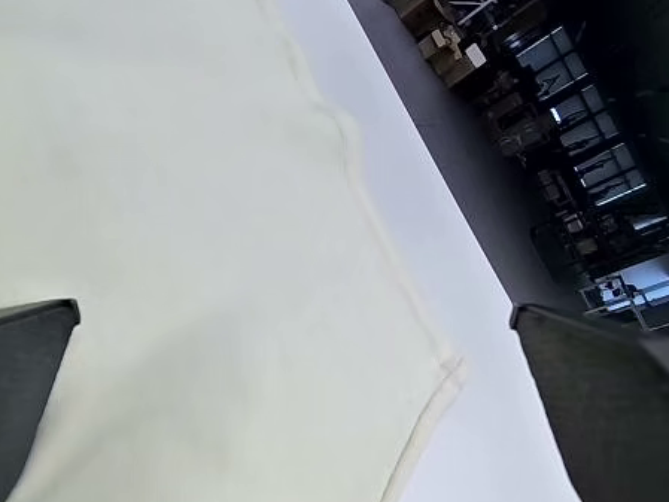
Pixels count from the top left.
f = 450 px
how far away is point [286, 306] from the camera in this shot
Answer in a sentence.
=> Its depth is about 7.6 inches.
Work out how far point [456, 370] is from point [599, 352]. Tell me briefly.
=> Best guess: 9.1 inches.
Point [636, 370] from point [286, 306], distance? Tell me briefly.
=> Estimated: 5.6 inches.
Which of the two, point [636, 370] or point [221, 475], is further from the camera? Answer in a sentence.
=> It would be point [221, 475].
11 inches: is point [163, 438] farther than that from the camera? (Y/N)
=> N.
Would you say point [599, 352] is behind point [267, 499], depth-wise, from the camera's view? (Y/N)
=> N.
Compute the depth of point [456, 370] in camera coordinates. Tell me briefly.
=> About 11.5 inches.
